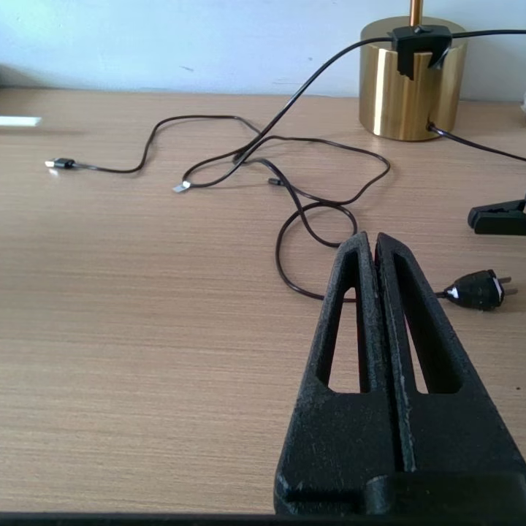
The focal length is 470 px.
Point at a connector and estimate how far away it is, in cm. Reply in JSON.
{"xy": [478, 293], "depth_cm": 37.0}
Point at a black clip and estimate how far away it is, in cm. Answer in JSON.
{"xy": [501, 218], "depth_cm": 43.8}
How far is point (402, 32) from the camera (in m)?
0.491
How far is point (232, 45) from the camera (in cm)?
61.4
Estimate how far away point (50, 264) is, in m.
0.417
